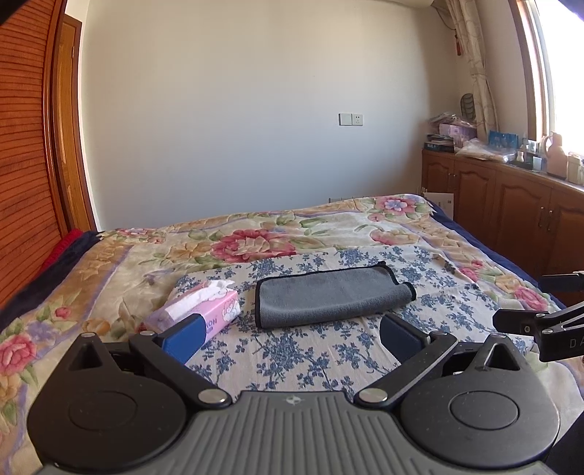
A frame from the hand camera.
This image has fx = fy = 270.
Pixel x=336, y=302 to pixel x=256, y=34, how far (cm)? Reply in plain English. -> That's roughly 172 cm.
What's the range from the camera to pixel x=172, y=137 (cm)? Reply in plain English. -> It's 150 cm away.
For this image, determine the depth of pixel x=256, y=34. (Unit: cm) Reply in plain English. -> 130 cm.
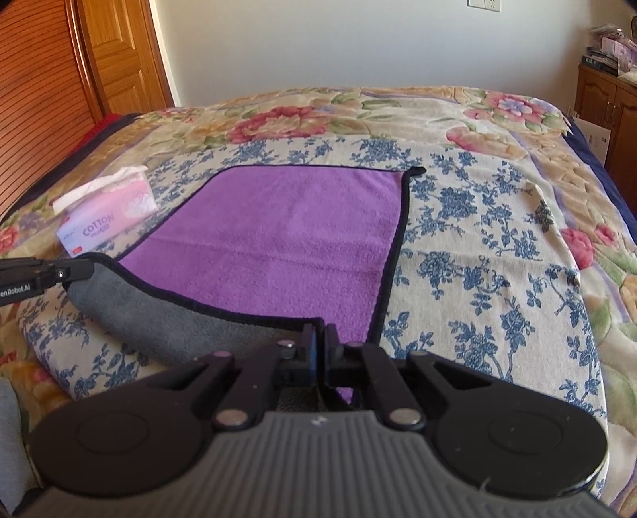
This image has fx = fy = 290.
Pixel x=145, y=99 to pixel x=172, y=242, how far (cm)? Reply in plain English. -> That's roughly 171 cm.
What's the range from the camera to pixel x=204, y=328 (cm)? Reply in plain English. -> It's 17 cm away.
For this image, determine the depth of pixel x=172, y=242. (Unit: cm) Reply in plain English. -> 30 cm.
